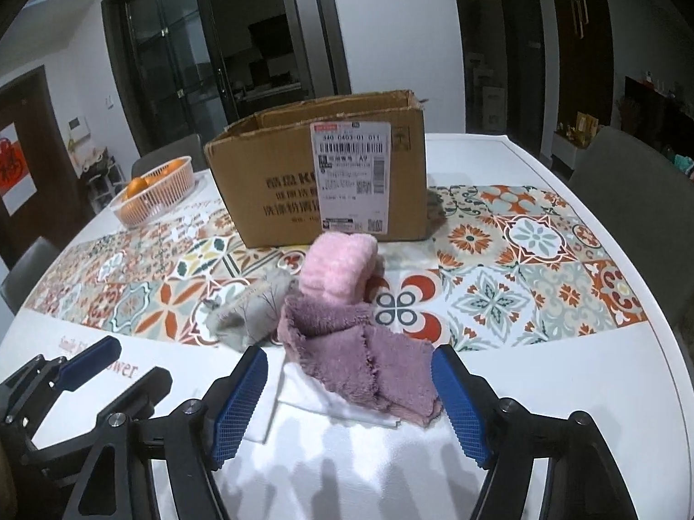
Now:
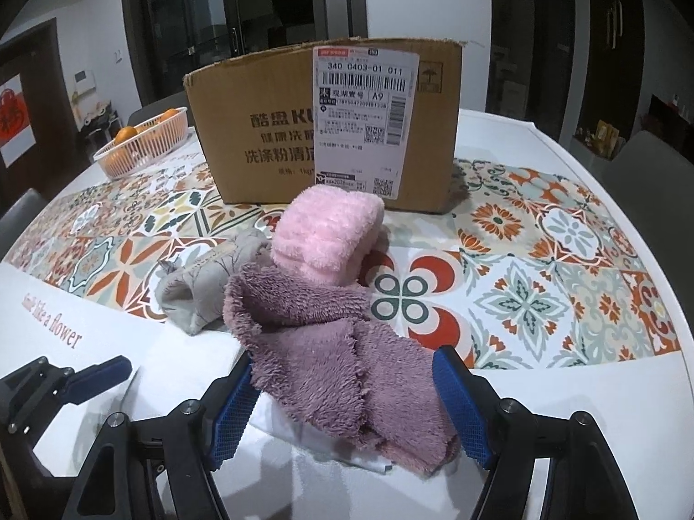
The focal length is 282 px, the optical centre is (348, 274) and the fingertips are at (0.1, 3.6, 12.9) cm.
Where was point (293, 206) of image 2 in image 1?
[311, 251]
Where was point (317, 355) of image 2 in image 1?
[342, 350]
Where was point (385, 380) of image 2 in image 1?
[387, 362]
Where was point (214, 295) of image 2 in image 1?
[261, 320]
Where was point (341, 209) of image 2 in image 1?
[346, 251]
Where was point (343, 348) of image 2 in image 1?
[358, 344]
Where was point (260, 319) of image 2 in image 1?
[303, 331]
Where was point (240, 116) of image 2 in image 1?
[257, 180]
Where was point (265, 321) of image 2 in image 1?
[305, 332]
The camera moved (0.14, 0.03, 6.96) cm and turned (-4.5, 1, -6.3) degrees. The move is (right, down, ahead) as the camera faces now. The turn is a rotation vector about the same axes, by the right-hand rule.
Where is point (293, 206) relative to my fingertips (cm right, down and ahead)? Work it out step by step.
Same point in image 1: (311, 251)
Lens distortion: too large to triangulate
Depth ~ 17.0 cm
Right of the camera = (x - centre x) * depth / focal length = (293 - 348) * 17.0 / 282 = -3.3 cm
Down from the camera = (y - centre y) * depth / focal length = (206 - 274) * 17.0 / 282 = -4.1 cm
From the fingertips = (right, down, depth) - fingertips = (-3.3, -4.1, 17.0) - (0.1, 3.6, 12.9) = (-3.4, -7.7, 4.1) cm
Is that point where the fingertips would close? no
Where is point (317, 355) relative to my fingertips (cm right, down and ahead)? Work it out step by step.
Same point in image 1: (342, 350)
Lens distortion: small
Corrected for the turn = (342, 350) rotated by (4.5, -1, 6.3) degrees = (330, 325)
Parallax in y = 325 - 355 = -30 px
Pixels from centre = 325 - 274 = 51 px
Depth = (focal length * move down - pixels from centre * move ahead) / parallax = (282 * 0.03 - 51 * 6.96) / (-30) = (8.46 - 354.96) / (-30) = -346.5 / (-30) = 11.6 cm
Right of the camera ~ -1.3 cm
Down from the camera ~ 3.5 cm
From the fingertips = (right, down, depth) - fingertips = (-1.3, 3.5, 11.6) - (0.1, 3.6, 12.9) = (-1.4, -0.1, -1.3) cm
Is that point where the fingertips would close? yes
